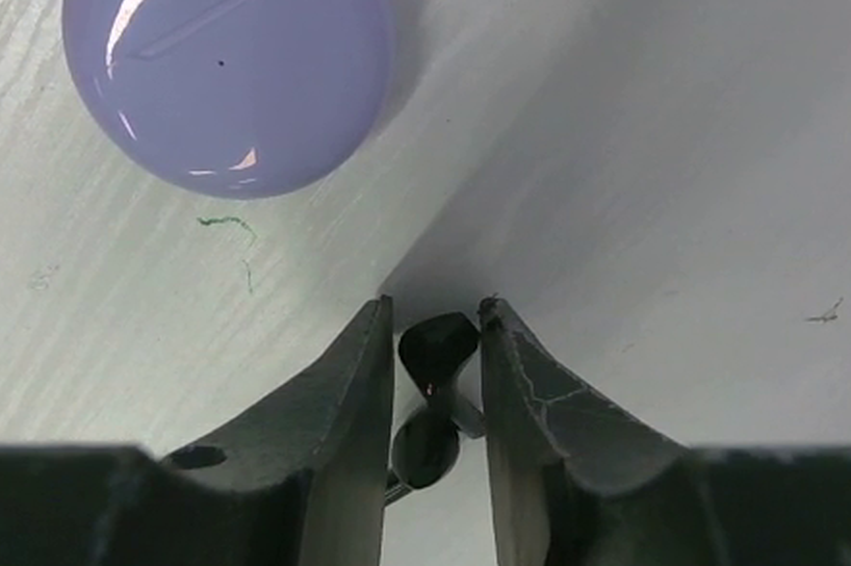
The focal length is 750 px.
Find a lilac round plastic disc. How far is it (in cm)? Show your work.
Position in the image: (230, 29)
Opposite edges: (64, 35), (395, 35)
Apparent size = 395 - 64 = 331 px
True size ≈ 4.8 cm
Distance = focal length · true size / apparent size = 750 · 4.8 / 331 = 10.9 cm
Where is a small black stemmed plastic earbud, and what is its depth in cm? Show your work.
Position in the image: (441, 337)
Opposite edges: (433, 484), (448, 315)
Apparent size = √((448 - 433)² + (484 - 315)²) = 170 px
True size ≈ 3.5 cm
Distance = focal length · true size / apparent size = 750 · 3.5 / 170 = 15.4 cm
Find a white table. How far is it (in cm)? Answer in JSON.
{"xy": [755, 52], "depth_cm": 13.3}
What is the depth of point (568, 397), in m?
0.09
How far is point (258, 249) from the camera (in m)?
0.14
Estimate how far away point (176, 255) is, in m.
0.14
